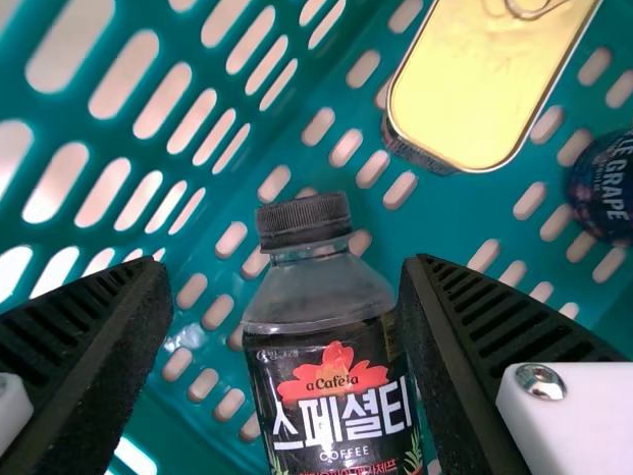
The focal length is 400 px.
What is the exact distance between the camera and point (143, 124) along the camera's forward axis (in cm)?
11.6

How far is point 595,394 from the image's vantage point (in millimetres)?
63

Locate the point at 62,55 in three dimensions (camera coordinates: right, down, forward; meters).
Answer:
(-0.053, -0.038, 0.080)

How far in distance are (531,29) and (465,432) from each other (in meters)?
0.153

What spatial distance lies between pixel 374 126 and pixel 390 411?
0.133 m

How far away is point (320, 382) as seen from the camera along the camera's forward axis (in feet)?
0.467

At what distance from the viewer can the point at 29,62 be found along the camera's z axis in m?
0.075

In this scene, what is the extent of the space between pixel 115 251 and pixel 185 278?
0.204 ft

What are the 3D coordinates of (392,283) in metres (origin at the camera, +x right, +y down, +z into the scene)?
(0.040, 0.024, 0.209)

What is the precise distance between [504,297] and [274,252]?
87 mm

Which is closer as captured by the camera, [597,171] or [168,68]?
[168,68]

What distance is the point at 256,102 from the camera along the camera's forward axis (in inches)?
6.34

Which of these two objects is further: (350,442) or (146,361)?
(350,442)

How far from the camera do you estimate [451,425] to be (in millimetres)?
77

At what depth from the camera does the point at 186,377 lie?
21.5cm

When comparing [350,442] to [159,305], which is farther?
[350,442]

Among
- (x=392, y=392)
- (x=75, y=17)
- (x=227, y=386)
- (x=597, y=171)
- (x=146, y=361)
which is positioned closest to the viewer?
(x=75, y=17)

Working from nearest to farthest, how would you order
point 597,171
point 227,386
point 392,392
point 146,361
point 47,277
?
point 146,361 → point 47,277 → point 392,392 → point 597,171 → point 227,386

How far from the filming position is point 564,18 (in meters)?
0.152

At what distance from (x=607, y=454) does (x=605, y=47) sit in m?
0.217

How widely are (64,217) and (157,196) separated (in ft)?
0.123

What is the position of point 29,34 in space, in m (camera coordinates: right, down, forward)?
(-0.053, -0.038, 0.072)

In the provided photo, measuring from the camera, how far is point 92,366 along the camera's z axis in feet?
0.250
